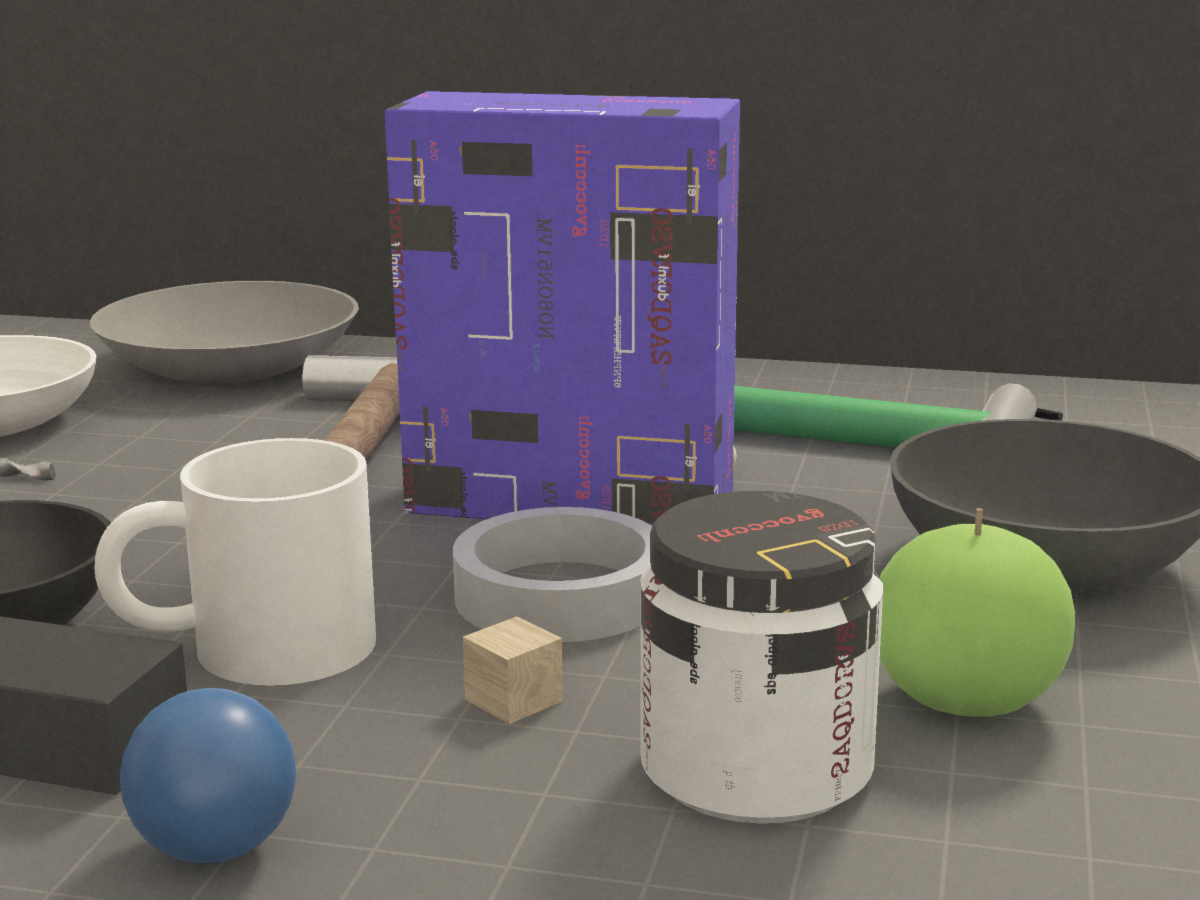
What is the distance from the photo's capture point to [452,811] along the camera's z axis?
60.2 cm

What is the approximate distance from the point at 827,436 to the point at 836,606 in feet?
1.287

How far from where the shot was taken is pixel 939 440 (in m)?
0.839

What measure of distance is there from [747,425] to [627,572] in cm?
25.3

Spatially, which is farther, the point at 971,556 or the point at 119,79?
the point at 119,79

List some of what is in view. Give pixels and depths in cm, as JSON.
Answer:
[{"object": "bowl", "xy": [1058, 492], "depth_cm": 84.3}, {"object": "mug", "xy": [263, 561], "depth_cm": 67.5}]

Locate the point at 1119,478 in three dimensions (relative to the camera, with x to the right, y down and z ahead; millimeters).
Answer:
(250, 14, 833)

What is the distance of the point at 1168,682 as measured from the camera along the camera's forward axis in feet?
2.261

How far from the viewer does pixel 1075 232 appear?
1.294 meters

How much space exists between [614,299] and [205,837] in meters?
0.349

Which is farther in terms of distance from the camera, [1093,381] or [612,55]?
[612,55]

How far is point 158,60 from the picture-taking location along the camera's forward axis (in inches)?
55.87

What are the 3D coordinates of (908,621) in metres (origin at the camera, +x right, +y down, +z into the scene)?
(0.114, 0.063, 0.638)

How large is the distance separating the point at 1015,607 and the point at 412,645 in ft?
0.825

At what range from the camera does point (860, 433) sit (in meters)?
0.947

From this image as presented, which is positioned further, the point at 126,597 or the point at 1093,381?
the point at 1093,381

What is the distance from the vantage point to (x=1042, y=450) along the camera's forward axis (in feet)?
2.790

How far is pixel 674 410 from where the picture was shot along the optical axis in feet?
2.683
